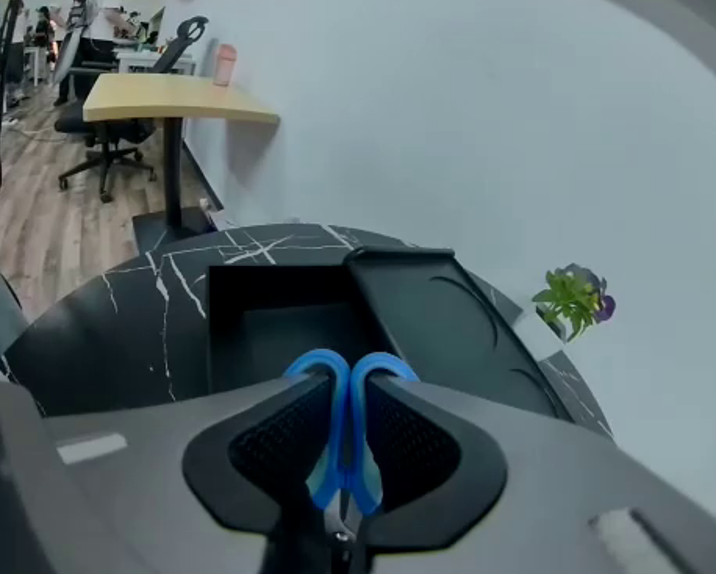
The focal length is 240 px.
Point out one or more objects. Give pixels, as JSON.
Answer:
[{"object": "blue scissors", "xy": [344, 440]}]

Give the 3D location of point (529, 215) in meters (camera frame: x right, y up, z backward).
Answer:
(0.334, 0.132, -0.388)

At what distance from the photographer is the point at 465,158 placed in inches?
16.74

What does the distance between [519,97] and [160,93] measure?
98.2 centimetres

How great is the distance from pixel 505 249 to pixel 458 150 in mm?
229

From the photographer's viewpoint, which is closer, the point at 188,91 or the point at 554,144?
the point at 554,144

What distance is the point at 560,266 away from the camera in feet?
1.253

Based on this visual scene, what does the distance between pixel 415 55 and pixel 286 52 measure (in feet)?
1.739

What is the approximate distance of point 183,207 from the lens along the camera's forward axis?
120.2 cm

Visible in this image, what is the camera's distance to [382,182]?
0.573m

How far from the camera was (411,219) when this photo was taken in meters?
0.562

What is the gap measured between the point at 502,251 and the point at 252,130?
106.1 cm

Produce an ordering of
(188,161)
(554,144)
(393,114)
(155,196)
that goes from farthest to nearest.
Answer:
(188,161) → (155,196) → (393,114) → (554,144)

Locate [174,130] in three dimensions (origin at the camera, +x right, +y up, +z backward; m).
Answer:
(-0.760, 0.627, -0.689)

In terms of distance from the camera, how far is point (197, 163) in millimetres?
1433

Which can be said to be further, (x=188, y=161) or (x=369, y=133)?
(x=188, y=161)

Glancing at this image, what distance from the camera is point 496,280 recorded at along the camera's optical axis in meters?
0.480

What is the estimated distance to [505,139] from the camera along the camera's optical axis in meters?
0.359
